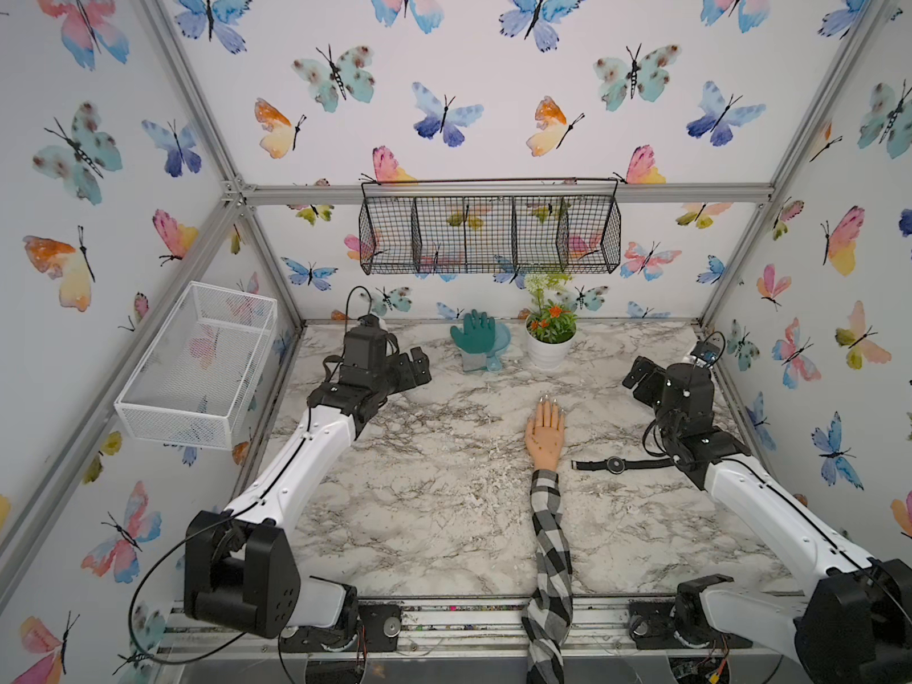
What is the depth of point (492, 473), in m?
0.941
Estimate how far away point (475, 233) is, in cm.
100.9
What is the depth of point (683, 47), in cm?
76.7
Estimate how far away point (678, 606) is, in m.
0.683
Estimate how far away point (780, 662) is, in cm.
71.0
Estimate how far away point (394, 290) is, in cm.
119.7
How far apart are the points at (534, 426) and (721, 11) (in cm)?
83.8
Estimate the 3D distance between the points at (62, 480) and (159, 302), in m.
0.316
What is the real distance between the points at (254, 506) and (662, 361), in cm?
101.8
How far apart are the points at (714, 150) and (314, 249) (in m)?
0.931
